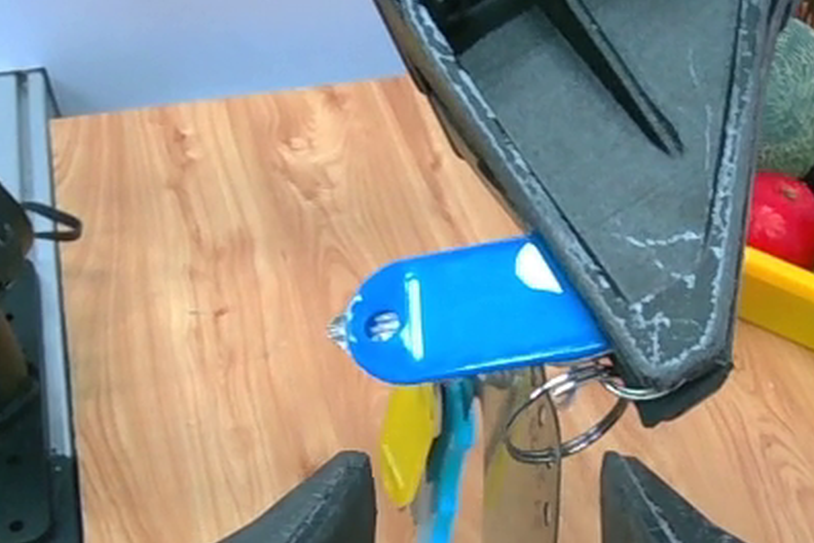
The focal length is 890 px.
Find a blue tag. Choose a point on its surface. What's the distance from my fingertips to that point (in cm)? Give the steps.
Where the fingertips would meet: at (459, 480), depth ≈ 14.9 cm
Blue tag: at (463, 311), depth ≈ 13.7 cm
Ahead = object depth - fingertip depth = 13.7 - 14.9 = -1.2 cm
Right of the fingertips ≈ 0.1 cm
Down from the fingertips ≈ -2.8 cm
Straight-line distance = √(ahead² + right² + down²) = √((-1.2)² + 0.1² + (-2.8)²) = 3.0 cm
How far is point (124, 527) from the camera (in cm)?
44.4
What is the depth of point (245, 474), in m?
0.470
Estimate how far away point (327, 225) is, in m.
0.593
